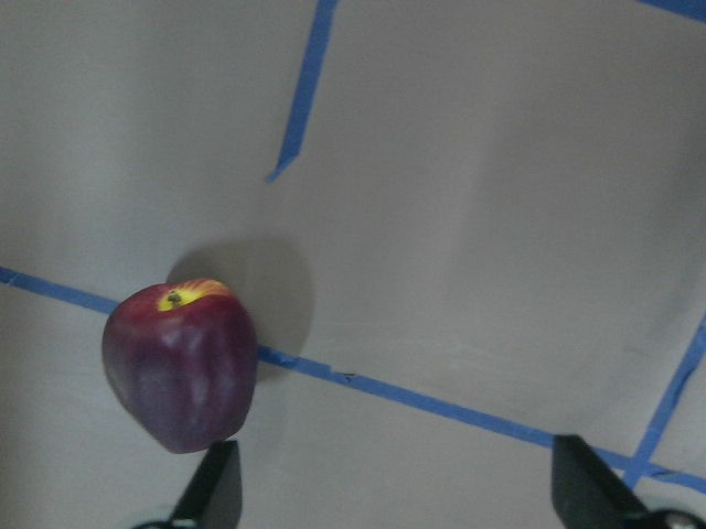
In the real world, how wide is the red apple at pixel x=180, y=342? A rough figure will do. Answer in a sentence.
That'd be about 3 in.
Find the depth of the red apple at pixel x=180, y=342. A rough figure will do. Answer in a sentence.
Its depth is about 9 in.
